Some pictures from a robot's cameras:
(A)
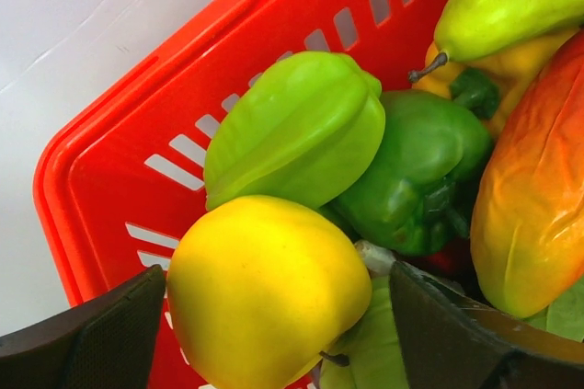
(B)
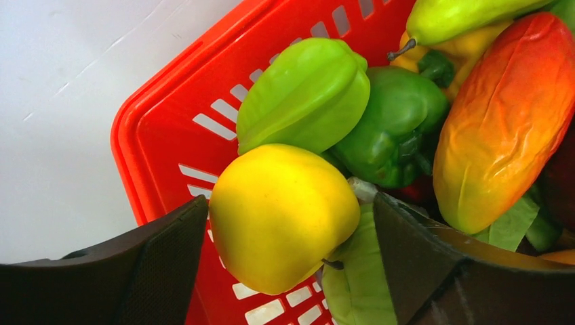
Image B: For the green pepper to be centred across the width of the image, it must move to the left.
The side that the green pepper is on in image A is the right.
